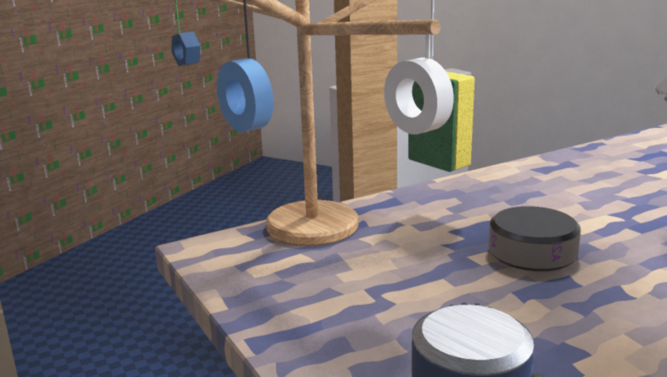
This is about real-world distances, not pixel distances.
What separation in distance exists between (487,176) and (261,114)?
0.40 m

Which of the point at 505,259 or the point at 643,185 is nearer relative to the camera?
the point at 505,259

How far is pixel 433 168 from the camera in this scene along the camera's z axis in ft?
8.99

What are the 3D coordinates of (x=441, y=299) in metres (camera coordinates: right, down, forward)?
(0.094, 0.097, 0.598)

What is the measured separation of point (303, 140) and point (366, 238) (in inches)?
4.82

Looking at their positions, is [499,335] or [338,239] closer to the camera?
[499,335]

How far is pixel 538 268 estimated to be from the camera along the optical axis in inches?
25.04

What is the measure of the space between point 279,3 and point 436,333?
41.5 cm

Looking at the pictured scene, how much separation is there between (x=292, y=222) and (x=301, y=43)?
0.19m

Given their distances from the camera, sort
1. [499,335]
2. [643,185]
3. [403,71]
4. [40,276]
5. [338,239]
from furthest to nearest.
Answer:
1. [40,276]
2. [643,185]
3. [338,239]
4. [403,71]
5. [499,335]

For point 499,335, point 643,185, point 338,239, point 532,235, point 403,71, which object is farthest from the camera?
point 643,185

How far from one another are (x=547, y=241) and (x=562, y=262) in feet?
0.10

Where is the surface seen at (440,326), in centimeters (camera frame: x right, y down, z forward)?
(4.8, 6.3, 31.1)

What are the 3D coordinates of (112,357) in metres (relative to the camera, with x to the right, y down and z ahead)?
(-0.687, 0.526, 2.127)

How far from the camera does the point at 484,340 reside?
0.980 ft

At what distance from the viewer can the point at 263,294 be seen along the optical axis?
0.62m

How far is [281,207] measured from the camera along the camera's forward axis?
77.5 centimetres

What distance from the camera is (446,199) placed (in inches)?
32.25

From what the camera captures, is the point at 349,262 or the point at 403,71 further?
the point at 349,262

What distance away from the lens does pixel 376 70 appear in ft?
4.80

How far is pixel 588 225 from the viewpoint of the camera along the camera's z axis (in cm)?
73.5

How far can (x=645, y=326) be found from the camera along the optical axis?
548mm
